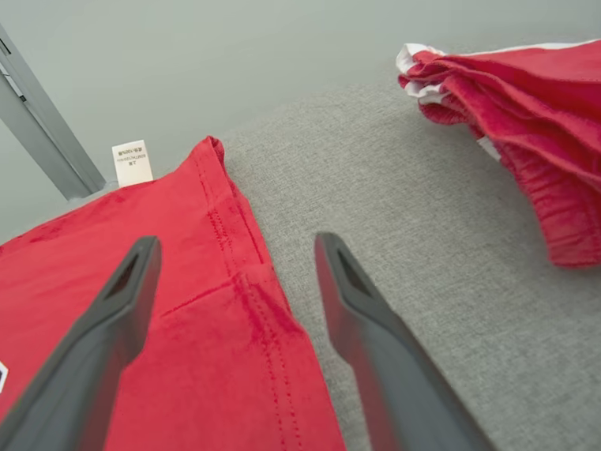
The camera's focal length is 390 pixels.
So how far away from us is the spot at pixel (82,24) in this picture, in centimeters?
The depth is 46.3 cm.

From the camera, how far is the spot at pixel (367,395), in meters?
0.077 m.

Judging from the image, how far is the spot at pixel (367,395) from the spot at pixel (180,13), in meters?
About 0.564 m.

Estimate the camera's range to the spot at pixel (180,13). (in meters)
The depth is 0.504 m.

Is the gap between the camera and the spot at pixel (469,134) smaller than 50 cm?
yes

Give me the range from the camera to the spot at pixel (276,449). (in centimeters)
12.6 cm or so.

